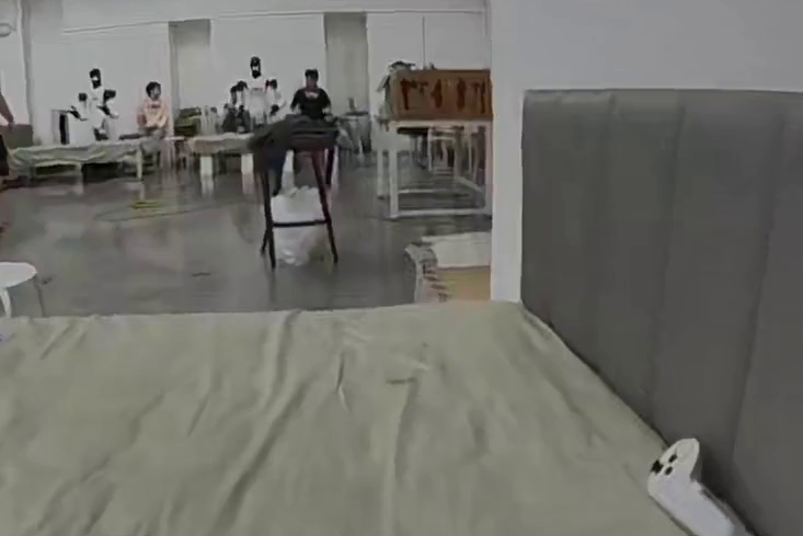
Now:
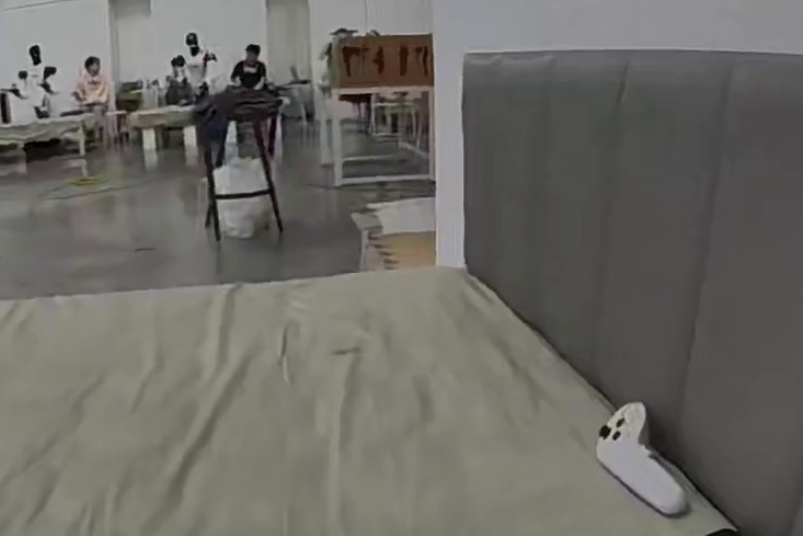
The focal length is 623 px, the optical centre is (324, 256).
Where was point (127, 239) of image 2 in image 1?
[182, 264]
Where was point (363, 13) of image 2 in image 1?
[421, 47]
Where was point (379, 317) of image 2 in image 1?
[435, 349]
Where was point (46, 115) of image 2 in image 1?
[105, 137]
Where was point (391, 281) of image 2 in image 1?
[447, 313]
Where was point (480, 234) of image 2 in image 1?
[537, 269]
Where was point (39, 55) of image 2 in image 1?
[100, 78]
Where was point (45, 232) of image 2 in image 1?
[101, 253]
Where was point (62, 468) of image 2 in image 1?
[119, 483]
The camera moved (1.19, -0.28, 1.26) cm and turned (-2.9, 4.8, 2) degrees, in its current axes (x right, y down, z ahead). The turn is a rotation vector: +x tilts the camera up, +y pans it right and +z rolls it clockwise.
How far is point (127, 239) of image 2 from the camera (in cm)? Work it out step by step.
Same point in image 1: (182, 264)
Lens distortion: small
With the camera's turn undone = (182, 264) rotated by (2.9, -4.8, -2) degrees = (126, 238)
Disparity in x = 126 − 127 = -1 px, too small to triangulate
Estimated depth ≈ 346.9 cm
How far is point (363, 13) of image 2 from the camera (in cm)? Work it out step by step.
Same point in image 1: (421, 47)
Lens distortion: too large to triangulate
Estimated depth ≈ 676.5 cm
